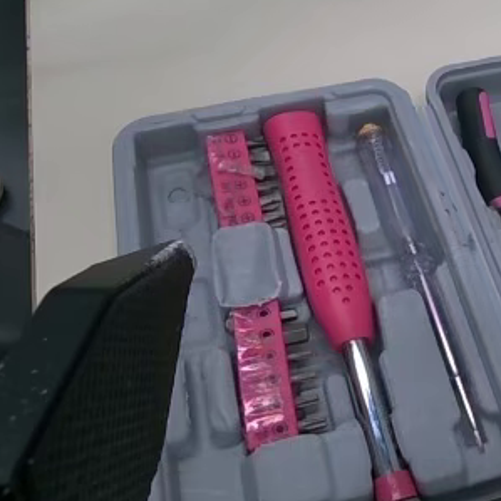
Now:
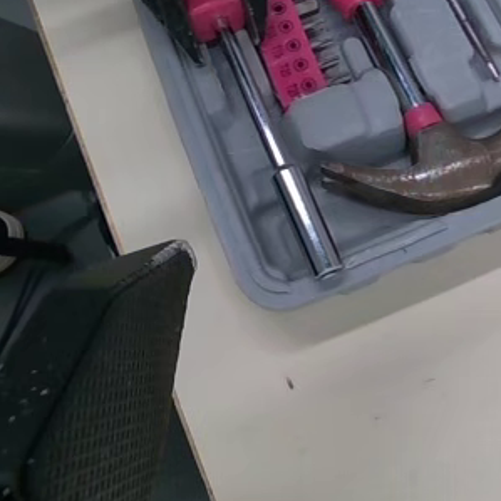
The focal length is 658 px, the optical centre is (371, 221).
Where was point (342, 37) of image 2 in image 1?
[327, 374]
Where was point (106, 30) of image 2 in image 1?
hidden
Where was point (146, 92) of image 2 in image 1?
hidden
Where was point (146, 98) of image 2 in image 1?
hidden
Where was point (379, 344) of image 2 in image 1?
out of view
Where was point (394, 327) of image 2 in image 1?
out of view
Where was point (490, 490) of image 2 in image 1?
out of view
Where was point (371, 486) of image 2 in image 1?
out of view
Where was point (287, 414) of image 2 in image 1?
out of view
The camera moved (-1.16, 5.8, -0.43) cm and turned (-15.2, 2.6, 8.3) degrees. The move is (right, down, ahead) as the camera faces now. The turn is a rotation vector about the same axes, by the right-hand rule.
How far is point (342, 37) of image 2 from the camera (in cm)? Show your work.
In image 1: (327, 374)
Lens distortion: small
Without the rotation = (327, 374) rotated by (15.2, -2.6, -8.3) degrees = (308, 204)
Parallax in y = 204 - 37 = 167 px
Pixels from centre = 204 - 221 = -17 px
Depth = (focal length * move down - pixels from centre * move ahead) / parallax = (658 * 5.8 - (-17) * (-0.43)) / 167 = (3816.4 - 7.31) / 167 = 3809.09 / 167 = 22.8 cm
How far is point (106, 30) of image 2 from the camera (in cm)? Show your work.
In image 1: hidden, so can't triangulate
Depth ≈ 24.4 cm
